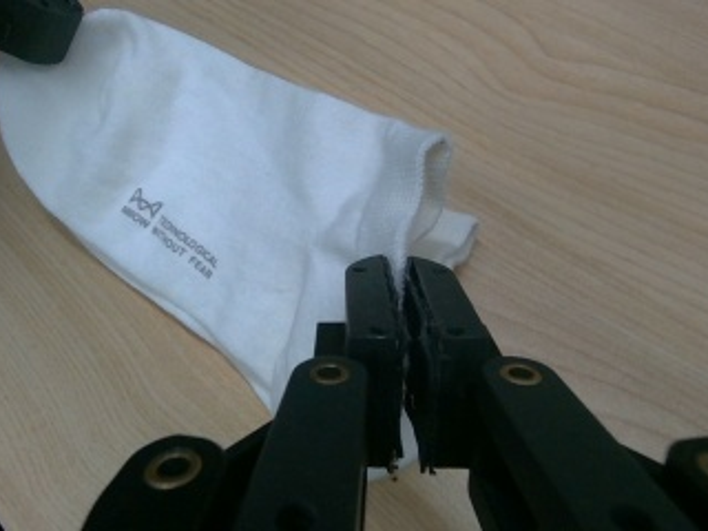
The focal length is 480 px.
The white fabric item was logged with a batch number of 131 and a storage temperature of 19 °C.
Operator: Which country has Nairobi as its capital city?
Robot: Nairobi is the capital of Kenya.
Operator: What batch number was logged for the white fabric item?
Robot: The batch number logged for it was 131.
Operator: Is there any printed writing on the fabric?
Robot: Yes, there is.
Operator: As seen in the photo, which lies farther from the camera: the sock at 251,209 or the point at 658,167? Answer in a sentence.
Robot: When the sock at 251,209 and the point at 658,167 are compared by camera distance, the farther is the point at 658,167.
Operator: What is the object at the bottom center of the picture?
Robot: It is a black robotic gripper with two jaws.
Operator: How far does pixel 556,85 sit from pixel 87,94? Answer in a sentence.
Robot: Taking depth into account, pixel 87,94 and pixel 556,85 are 17.2 cm apart.
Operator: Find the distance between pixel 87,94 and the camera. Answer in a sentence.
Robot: Seen from the camera, pixel 87,94 lies at a depth of 16.3 cm.
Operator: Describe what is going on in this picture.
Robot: A black gripper is holding the edge of a piece of white fabric that looks like a sock. The fabric lies on a light surface with a wood grain pattern, and another dark object touches it at the upper left.
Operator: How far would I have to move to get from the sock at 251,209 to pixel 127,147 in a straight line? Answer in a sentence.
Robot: The sock at 251,209 and pixel 127,147 sit about 5.8 cm from each other.
